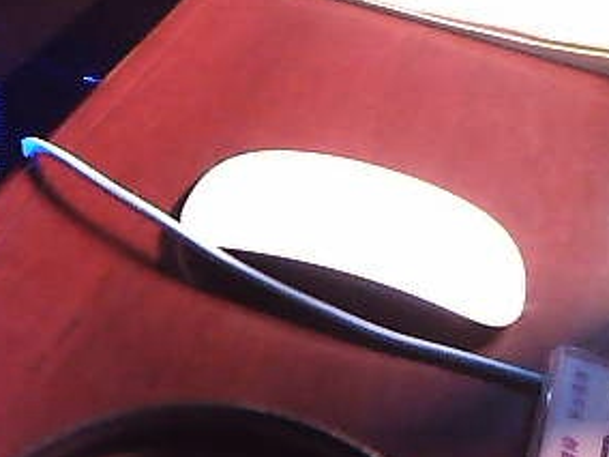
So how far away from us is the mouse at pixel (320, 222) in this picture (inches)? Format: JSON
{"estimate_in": 12.5}
